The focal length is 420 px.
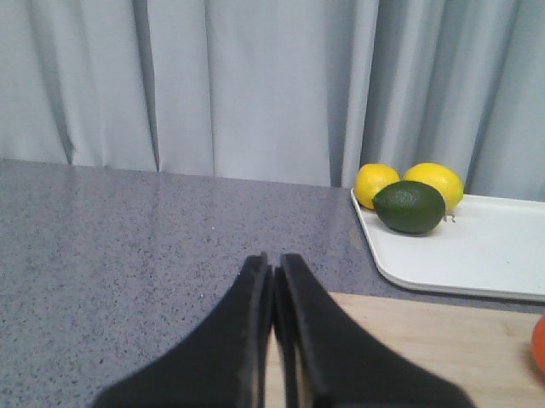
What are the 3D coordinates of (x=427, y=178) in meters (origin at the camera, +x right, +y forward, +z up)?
(0.211, 0.576, 0.008)

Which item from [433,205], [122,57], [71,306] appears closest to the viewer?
[71,306]

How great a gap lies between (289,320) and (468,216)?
57.4cm

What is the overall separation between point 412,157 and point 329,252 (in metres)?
0.323

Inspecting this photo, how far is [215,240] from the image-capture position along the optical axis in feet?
1.569

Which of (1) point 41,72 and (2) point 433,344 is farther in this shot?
(1) point 41,72

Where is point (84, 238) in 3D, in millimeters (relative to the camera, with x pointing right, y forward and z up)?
(-207, 461, -59)

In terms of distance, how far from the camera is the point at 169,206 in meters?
0.558

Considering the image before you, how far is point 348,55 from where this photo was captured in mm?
625

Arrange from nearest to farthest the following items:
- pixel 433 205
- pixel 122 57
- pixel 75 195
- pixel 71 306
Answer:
pixel 71 306 → pixel 433 205 → pixel 75 195 → pixel 122 57

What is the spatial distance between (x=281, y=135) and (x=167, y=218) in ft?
0.756

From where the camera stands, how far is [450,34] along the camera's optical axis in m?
0.643

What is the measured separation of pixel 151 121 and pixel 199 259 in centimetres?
29.8

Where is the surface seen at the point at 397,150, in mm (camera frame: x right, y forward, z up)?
(203, 684, 57)

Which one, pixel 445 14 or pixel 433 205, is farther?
pixel 445 14

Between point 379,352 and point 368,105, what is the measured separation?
63.0cm

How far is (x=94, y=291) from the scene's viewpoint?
0.373 m

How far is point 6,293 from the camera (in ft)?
1.186

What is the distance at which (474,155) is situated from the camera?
2.334 ft

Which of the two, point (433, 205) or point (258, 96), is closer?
point (433, 205)

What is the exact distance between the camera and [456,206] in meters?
0.635

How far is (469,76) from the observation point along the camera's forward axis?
25.05 inches

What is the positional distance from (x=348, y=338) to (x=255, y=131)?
1.933 feet
